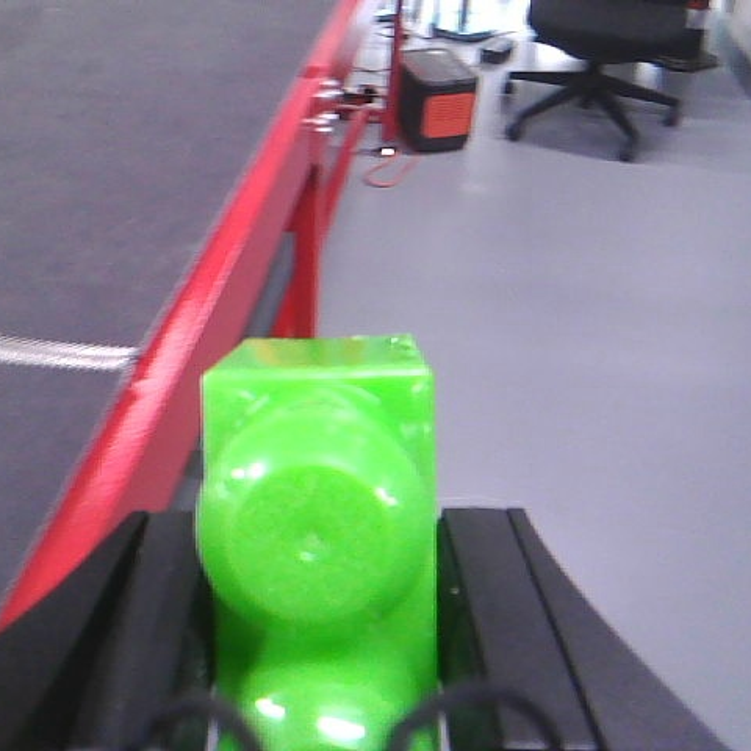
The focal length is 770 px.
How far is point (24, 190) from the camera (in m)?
0.787
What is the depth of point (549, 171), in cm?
263.4
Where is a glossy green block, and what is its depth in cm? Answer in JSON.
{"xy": [316, 517], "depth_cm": 9.1}
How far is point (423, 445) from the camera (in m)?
0.105
